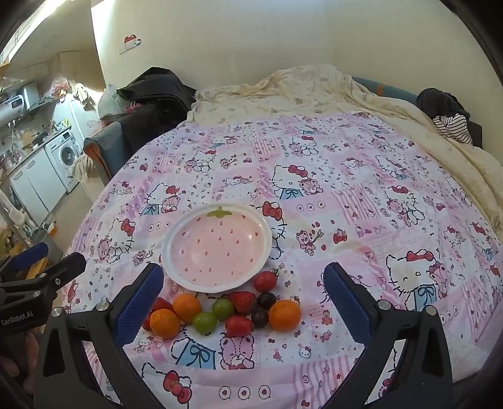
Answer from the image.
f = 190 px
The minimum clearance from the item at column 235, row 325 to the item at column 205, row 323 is 1.5 cm.
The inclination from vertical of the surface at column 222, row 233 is 87 degrees.
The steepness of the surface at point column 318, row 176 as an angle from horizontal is 0 degrees.
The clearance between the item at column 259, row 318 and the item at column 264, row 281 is 3.2 cm.
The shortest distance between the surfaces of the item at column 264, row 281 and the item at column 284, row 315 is 2.8 cm.
